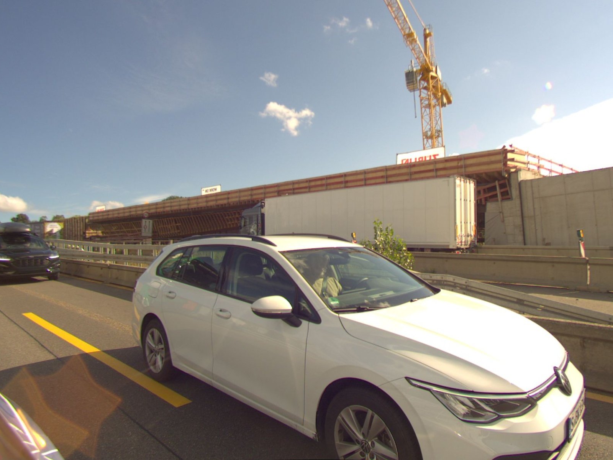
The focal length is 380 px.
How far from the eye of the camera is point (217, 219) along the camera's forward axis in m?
43.0

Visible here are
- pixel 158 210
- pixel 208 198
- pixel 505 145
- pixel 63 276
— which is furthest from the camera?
pixel 158 210

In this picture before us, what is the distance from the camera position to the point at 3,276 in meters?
12.7

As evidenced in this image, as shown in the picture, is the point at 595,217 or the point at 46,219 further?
the point at 46,219

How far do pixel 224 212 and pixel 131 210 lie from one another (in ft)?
61.0

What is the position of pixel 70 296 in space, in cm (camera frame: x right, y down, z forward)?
(-609, 166, 1017)

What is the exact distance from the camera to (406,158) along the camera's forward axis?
25523 mm

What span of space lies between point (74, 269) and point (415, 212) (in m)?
15.0

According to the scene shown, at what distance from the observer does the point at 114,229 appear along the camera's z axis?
200 ft

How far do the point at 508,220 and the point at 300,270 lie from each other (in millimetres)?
21185

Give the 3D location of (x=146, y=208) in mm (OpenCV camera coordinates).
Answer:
(-20249, -2663, 49554)

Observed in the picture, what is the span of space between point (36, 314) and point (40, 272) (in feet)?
21.8

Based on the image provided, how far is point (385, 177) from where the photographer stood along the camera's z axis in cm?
2625

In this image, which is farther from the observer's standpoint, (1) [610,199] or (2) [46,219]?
(2) [46,219]

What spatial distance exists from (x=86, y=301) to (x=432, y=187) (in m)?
14.6

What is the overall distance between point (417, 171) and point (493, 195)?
23.5ft

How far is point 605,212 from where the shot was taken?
19.0 m

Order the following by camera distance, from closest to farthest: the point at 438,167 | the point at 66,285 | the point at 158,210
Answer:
the point at 66,285, the point at 438,167, the point at 158,210

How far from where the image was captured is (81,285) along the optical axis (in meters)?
12.6

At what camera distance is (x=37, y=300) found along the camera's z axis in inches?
370

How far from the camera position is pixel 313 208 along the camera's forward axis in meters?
23.4

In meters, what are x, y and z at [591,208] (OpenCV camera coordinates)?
(14.91, -1.09, 19.37)

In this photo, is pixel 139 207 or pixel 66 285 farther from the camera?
pixel 139 207
